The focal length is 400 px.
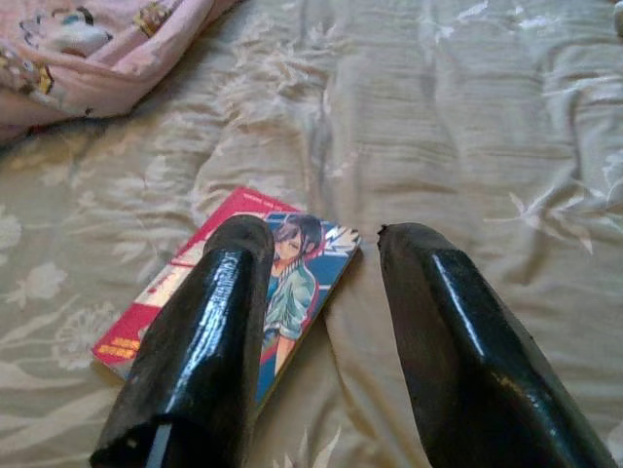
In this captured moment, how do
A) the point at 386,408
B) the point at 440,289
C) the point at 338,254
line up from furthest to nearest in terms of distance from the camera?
the point at 338,254 → the point at 386,408 → the point at 440,289

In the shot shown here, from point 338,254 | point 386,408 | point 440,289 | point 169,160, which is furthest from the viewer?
point 169,160

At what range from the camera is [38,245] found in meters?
0.382

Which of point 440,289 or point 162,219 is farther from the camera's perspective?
point 162,219

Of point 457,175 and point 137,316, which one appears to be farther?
point 457,175

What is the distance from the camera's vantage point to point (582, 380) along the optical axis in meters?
0.282

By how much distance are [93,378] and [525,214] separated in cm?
40.5

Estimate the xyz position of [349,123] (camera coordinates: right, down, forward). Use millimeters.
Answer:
(49, -130, 466)

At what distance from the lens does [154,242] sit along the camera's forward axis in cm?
37.7

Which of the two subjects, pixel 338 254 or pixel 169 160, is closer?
pixel 338 254

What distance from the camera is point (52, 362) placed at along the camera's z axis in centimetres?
31.2

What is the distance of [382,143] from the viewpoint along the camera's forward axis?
17.42 inches

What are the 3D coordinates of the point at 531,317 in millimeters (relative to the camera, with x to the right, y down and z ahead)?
(181, 70, 313)

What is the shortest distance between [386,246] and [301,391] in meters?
0.222

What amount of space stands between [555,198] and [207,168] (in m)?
0.366

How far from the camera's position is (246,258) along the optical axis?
0.073 m

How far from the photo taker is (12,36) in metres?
0.579

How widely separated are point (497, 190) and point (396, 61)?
252 millimetres

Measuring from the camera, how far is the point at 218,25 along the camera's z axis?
608 mm

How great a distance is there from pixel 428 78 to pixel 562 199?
0.768 feet

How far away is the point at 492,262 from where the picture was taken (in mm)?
345

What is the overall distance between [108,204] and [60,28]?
285 millimetres

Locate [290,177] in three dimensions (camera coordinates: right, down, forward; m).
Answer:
(-0.020, -0.057, 0.416)
